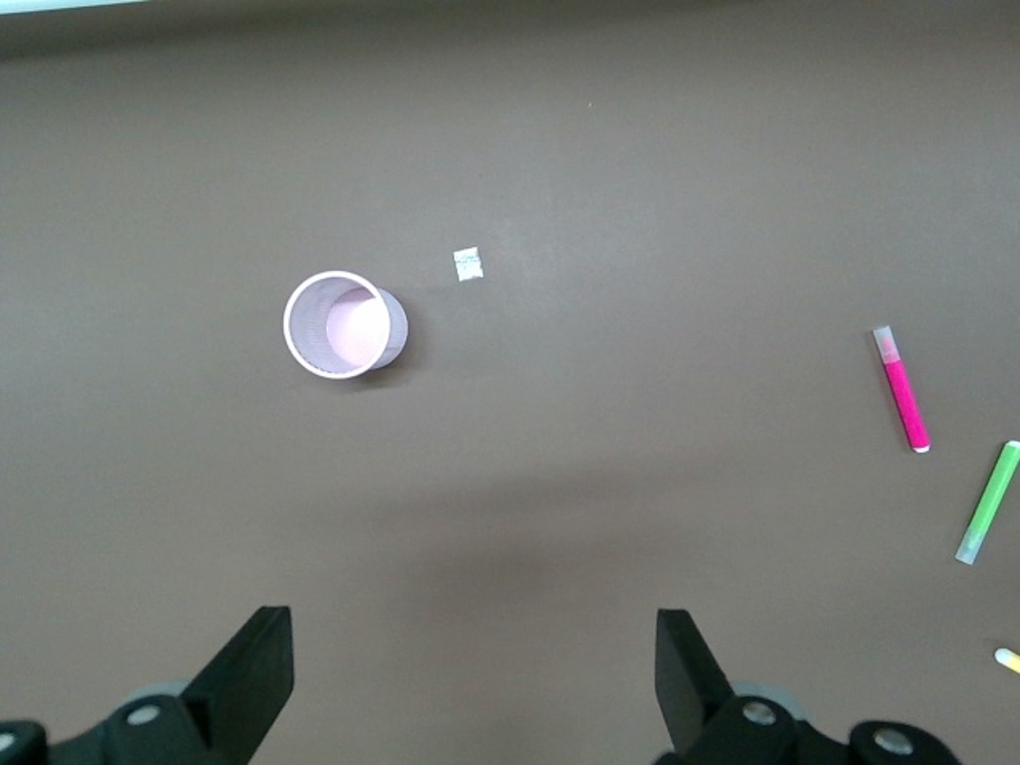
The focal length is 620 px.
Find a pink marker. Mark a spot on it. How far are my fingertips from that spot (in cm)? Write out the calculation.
Where the fingertips would meet: at (476, 622), depth ≈ 16.4 cm
Pink marker: at (901, 389), depth ≈ 60.5 cm
Ahead = object depth - fingertip depth = 60.5 - 16.4 = 44.1 cm
Right of the fingertips ≈ 39.2 cm
Down from the fingertips ≈ -6.2 cm
Distance = sqrt(ahead^2 + right^2 + down^2) = sqrt(44.1^2 + 39.2^2 + (-6.2)^2) = 59.3 cm
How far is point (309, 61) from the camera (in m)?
0.596
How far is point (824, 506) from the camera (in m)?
0.622
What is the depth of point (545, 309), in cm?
61.2
